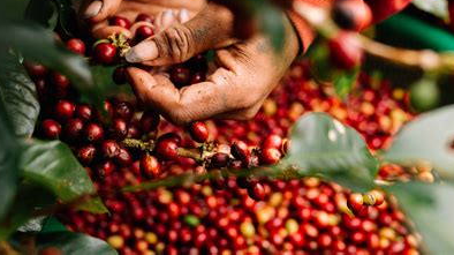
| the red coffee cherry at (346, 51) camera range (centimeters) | 31.7 |
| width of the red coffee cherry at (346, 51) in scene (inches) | 0.5 |
